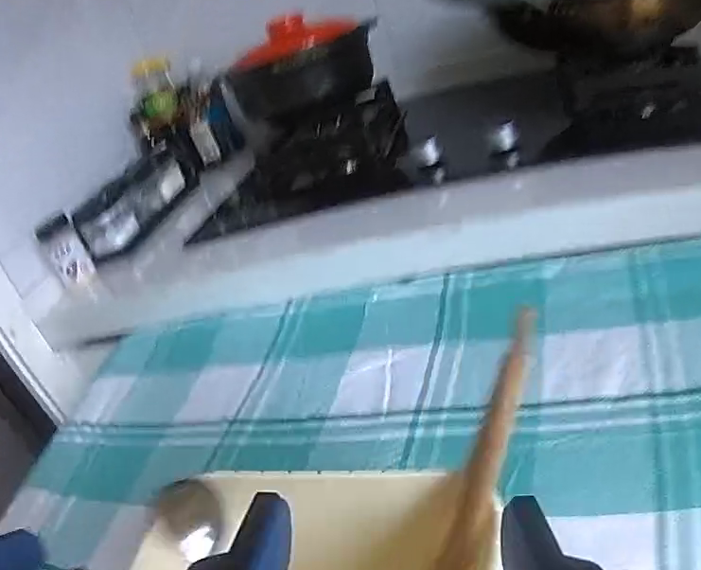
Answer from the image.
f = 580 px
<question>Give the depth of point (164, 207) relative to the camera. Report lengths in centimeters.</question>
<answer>Around 93.4cm</answer>
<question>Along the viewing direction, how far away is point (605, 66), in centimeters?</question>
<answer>Around 62.5cm</answer>
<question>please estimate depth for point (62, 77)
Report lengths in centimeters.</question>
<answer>Around 87.5cm</answer>
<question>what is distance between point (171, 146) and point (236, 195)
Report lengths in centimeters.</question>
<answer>Around 24.1cm</answer>
